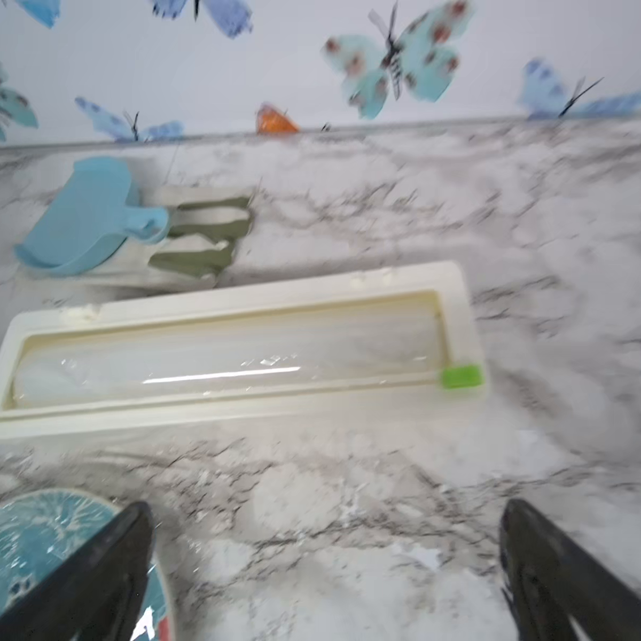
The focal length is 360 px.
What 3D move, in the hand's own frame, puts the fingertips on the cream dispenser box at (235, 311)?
The fingertips will meet the cream dispenser box at (235, 311) after a gripper-frame move of 2.3 in left, 0.8 in down and 6.5 in forward.

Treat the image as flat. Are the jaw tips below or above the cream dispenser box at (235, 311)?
In the image, the jaw tips are below the cream dispenser box at (235, 311).

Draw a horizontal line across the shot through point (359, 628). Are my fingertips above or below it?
The fingertips appear above point (359, 628) in the shot.

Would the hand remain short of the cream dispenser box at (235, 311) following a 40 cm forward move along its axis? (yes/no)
no

